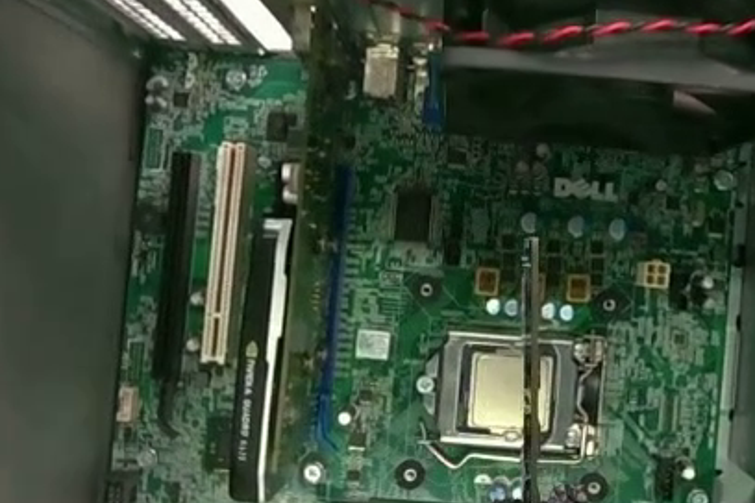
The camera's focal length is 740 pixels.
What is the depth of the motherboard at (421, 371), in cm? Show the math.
True size ~ 24.3 cm
Edges: (124, 348), (719, 395)
Size in the image = sqrt((719 - 124)**2 + (395 - 348)**2) = 597 px
Depth = focal length * true size / size in the image = 740 * 24.3 / 597 = 30.1 cm
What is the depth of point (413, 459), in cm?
29.7
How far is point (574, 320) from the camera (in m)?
0.300
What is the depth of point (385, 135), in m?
0.300
